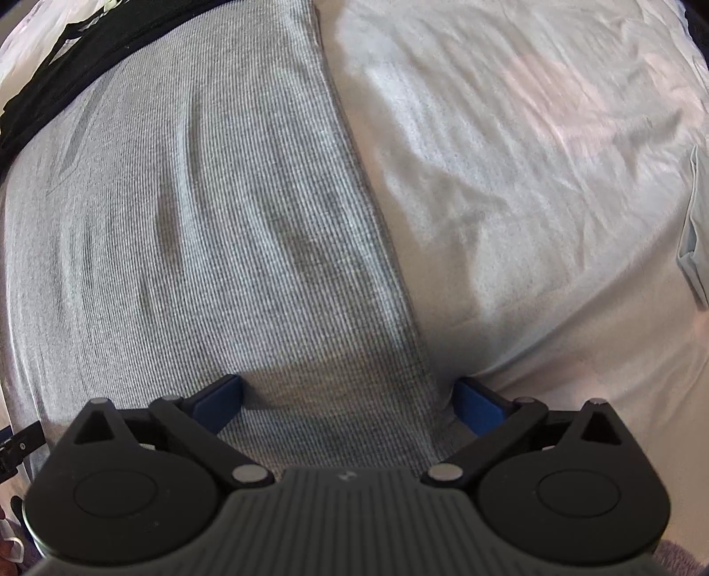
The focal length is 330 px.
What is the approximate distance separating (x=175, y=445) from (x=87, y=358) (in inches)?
5.79

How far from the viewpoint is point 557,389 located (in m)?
0.126

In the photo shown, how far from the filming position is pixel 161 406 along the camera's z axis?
79mm

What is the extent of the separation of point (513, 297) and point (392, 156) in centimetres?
8.2

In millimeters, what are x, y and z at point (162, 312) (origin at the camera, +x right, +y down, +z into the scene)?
(-94, 7, 147)

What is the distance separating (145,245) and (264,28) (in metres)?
0.152

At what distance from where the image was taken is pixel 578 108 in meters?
0.129

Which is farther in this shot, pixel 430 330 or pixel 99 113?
pixel 99 113

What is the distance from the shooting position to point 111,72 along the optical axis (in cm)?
16.7

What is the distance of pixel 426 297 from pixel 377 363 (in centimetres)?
3.4

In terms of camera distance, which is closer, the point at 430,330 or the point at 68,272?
the point at 430,330

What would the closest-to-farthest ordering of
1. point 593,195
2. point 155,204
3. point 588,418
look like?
point 588,418 < point 593,195 < point 155,204

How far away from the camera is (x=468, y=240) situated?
134mm

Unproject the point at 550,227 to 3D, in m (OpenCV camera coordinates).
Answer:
(0.092, -0.032, 0.129)

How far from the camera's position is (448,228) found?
0.443 ft

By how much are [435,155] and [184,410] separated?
0.142m

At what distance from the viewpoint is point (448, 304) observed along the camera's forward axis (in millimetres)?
134

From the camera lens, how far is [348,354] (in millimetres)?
135

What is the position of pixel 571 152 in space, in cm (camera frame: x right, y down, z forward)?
(11.3, -7.4, 12.9)

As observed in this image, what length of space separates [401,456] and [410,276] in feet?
0.258

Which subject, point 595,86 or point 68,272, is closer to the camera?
point 595,86

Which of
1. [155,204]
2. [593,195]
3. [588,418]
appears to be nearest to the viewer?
[588,418]

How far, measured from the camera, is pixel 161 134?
0.156 meters
